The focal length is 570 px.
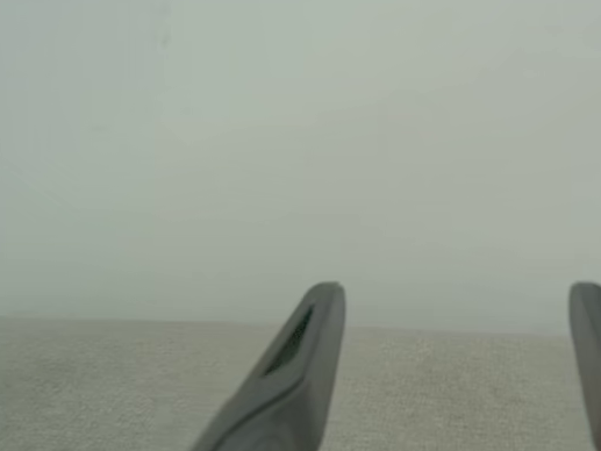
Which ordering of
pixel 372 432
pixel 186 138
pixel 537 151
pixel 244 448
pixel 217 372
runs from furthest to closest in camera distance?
pixel 186 138
pixel 537 151
pixel 217 372
pixel 372 432
pixel 244 448

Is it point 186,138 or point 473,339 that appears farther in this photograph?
point 186,138

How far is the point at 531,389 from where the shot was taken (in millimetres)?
372

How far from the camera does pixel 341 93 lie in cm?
62.4

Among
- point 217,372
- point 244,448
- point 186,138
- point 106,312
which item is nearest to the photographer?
point 244,448

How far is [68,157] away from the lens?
77.8cm

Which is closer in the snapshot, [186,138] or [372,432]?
[372,432]

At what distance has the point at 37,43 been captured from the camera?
2.425 feet

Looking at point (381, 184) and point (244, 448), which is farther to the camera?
point (381, 184)

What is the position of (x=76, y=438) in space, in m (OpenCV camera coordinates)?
(-0.144, 0.141, 0.409)

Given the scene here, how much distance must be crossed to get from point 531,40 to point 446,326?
33.4 centimetres

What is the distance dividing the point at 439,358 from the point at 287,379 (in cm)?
37.7

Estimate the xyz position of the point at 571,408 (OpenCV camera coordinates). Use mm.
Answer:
(177, 123, 346)

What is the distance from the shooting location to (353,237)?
673mm

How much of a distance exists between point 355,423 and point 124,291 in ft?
1.707

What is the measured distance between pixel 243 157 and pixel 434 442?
43.5 cm

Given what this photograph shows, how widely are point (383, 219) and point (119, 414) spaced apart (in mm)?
340

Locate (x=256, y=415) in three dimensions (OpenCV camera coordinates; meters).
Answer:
(-0.006, 0.026, 0.081)

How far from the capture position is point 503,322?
638 millimetres

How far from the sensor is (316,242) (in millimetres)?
693

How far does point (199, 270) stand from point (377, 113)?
30.7 centimetres

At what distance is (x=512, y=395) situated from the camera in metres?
0.370

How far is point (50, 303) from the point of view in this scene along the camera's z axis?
0.873 m
